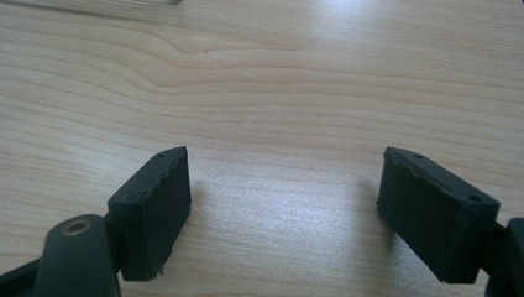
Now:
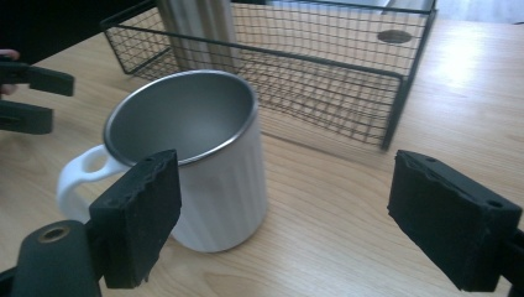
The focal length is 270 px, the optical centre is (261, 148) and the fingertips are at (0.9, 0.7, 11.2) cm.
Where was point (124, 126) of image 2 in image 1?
out of view
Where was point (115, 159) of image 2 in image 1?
out of view
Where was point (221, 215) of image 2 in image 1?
out of view
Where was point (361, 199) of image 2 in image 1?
[127, 67]
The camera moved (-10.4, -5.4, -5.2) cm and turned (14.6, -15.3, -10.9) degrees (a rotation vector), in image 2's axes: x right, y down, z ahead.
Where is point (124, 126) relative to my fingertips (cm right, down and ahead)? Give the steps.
Same point in image 1: out of view, so can't triangulate
Depth by eye ≈ 16.0 cm
Right of the camera = (x − centre x) × depth / focal length = (124 − 261) × 16.0 / 270 = -8.1 cm
Down from the camera = (y − centre y) × depth / focal length = (126 − 148) × 16.0 / 270 = -1.3 cm
Offset = (right, down, depth) − fingertips = (-8.1, -1.3, 16.0) − (0.9, 0.7, 11.2) = (-9.0, -2.0, 4.8) cm
Between the fingers? no
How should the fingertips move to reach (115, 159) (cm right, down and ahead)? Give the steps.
Same point in image 1: out of view, so can't triangulate
Depth by eye ≈ 13.6 cm
Right of the camera = (x − centre x) × depth / focal length = (115 − 261) × 13.6 / 270 = -7.4 cm
Down from the camera = (y − centre y) × depth / focal length = (159 − 148) × 13.6 / 270 = 0.6 cm
Offset = (right, down, depth) − fingertips = (-7.4, 0.6, 13.6) − (0.9, 0.7, 11.2) = (-8.3, -0.1, 2.4) cm
Between the fingers? no
